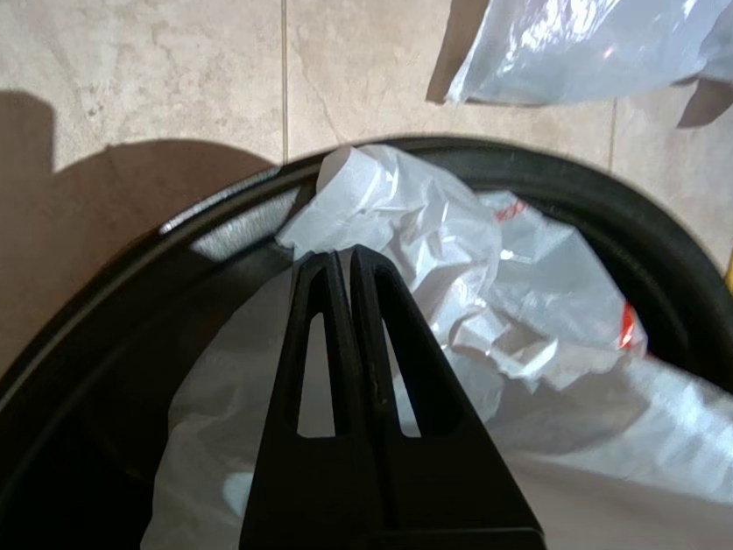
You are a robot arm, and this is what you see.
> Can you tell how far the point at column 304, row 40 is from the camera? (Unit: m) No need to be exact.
0.37m
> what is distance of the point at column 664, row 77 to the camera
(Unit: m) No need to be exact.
0.43m
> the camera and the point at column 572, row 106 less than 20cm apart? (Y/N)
N
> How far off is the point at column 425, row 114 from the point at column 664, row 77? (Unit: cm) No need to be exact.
17cm
